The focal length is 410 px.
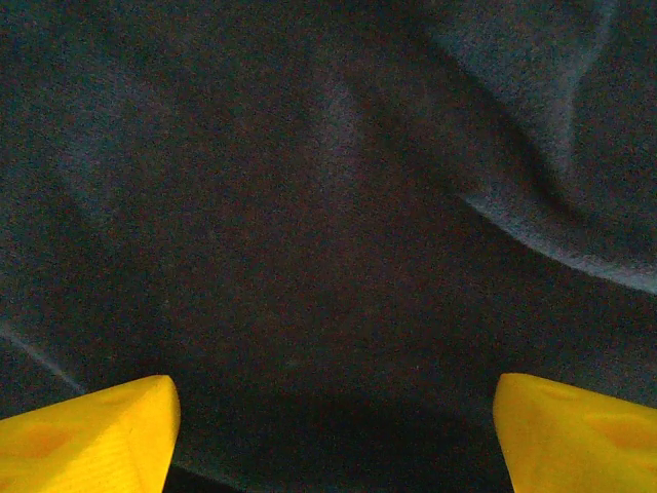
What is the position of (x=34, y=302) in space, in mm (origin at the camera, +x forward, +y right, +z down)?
(96, -71, 14)

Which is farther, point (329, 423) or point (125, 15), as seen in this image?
point (329, 423)

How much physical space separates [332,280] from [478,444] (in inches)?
2.30

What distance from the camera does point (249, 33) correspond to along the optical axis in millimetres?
84

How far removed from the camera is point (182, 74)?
8.5cm

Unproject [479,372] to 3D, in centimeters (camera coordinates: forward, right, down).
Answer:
(10.1, 3.8, 3.2)

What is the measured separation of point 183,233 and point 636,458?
0.09 m

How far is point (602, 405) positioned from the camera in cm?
7.3

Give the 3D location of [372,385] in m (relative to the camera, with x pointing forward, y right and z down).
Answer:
(0.102, 0.011, 0.035)

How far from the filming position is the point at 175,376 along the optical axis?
10.0 centimetres

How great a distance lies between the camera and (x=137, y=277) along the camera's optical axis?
0.10 m

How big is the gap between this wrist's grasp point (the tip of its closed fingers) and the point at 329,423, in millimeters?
15

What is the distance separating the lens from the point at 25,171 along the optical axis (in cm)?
8.9

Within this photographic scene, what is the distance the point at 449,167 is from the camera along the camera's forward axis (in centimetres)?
9.1

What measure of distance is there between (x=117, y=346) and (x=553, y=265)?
0.11 metres

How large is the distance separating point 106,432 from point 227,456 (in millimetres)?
46

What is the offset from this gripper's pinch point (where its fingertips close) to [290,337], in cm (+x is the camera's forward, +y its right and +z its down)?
(0.6, -1.1, -1.2)

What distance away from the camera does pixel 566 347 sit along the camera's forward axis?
0.10 m

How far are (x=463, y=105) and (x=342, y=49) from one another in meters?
0.03

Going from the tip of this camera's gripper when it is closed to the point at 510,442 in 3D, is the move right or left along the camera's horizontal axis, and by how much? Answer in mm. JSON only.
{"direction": "right", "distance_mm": 38}

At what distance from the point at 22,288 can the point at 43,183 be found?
0.086ft

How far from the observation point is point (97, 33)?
8.3 centimetres
